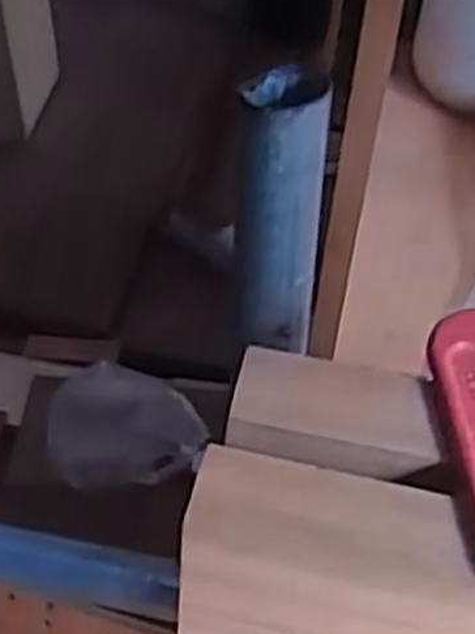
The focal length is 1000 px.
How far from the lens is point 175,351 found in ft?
5.486

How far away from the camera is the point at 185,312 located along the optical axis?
5.548 feet

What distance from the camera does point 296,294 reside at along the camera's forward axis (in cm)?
60.6

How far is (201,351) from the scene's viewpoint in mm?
1651

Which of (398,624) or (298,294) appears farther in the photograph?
(298,294)

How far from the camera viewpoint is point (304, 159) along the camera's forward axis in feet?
1.796

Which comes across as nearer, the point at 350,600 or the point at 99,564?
the point at 350,600

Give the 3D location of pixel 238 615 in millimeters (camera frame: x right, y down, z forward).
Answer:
(1, 147, 483)

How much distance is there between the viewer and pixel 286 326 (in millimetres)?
621

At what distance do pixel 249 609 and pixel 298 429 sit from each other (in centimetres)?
9.0

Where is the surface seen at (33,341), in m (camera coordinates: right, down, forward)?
(-0.348, 0.040, 1.693)

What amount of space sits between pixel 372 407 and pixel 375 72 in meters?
0.195

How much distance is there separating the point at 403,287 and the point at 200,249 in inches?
34.90

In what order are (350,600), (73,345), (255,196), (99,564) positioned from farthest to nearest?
(73,345), (99,564), (255,196), (350,600)

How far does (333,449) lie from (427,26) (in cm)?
51.0

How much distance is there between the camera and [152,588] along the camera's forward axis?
28.83 inches

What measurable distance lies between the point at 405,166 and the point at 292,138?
1.137 ft

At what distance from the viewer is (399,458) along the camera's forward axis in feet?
1.560

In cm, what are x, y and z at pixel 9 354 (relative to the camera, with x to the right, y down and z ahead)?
(-38.7, 6.2, 167.9)

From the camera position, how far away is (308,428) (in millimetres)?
485

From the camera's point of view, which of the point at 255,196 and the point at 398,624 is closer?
the point at 398,624

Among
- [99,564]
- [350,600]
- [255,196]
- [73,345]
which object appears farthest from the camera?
[73,345]

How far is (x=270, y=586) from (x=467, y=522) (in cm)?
9.2
